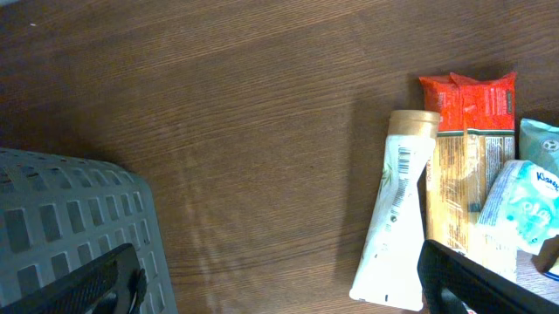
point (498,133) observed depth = 11 in
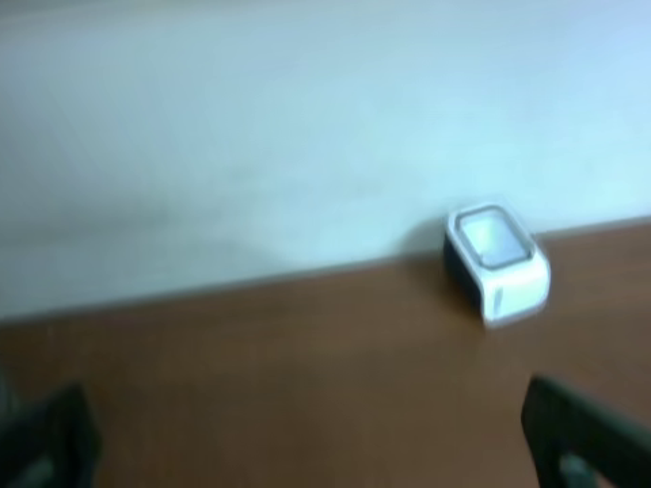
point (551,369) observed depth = 19 in
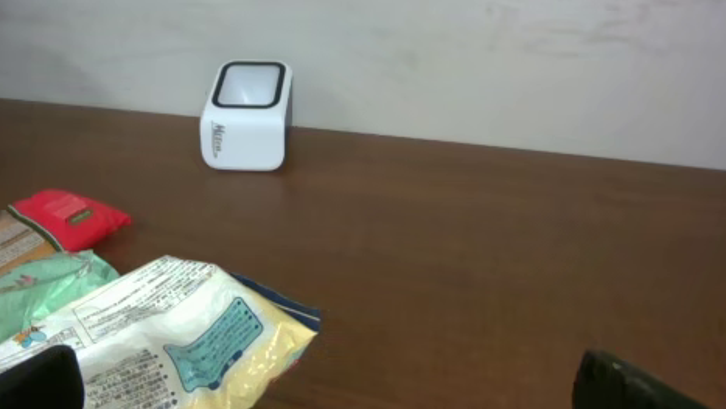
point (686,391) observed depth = 13 in
